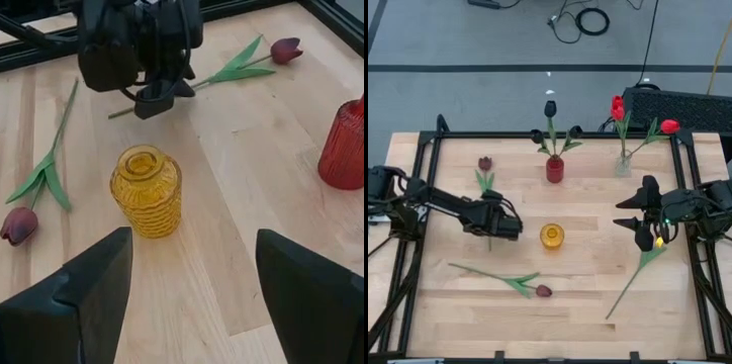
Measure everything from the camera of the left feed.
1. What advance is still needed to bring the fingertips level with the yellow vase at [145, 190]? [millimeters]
187 millimeters
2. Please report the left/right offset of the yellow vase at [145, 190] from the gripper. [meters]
Left by 0.030 meters
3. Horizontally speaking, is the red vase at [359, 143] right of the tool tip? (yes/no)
Yes
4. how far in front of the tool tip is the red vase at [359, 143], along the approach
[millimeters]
221 millimeters
